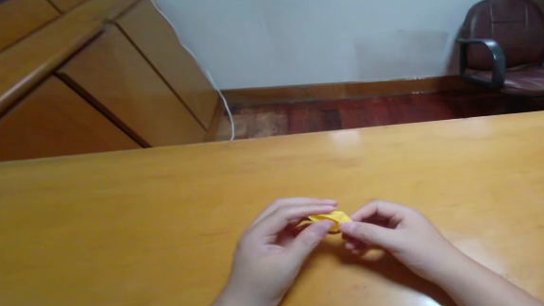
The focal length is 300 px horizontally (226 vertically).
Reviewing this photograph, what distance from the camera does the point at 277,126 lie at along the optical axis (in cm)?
178.7

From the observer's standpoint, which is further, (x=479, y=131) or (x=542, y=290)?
(x=479, y=131)

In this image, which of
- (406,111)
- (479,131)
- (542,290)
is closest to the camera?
(542,290)

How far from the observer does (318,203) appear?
0.963 ft

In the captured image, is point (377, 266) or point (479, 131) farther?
point (479, 131)

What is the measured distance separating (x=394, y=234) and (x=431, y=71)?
1735mm

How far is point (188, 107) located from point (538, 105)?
1.95 m

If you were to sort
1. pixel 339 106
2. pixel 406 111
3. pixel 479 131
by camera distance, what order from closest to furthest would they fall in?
pixel 479 131
pixel 406 111
pixel 339 106

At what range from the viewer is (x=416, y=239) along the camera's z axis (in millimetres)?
251

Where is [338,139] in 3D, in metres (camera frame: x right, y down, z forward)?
(0.106, -0.033, 0.513)

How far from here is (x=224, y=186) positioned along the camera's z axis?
492 millimetres

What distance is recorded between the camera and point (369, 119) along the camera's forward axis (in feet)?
5.29

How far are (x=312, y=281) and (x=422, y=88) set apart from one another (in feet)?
5.80

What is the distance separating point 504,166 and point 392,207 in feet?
0.82

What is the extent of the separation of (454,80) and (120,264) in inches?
75.86

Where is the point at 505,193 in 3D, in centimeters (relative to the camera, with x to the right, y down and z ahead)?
(31.5, 7.4, 33.3)

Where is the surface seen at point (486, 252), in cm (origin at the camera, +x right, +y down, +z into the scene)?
(24.3, 16.0, 28.3)

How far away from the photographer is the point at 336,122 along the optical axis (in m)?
1.67

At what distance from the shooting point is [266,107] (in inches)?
78.48

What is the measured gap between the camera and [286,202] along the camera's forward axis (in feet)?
1.00

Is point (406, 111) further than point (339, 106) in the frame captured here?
No

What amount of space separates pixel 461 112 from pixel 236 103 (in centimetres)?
140.7

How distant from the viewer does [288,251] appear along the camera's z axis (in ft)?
0.91
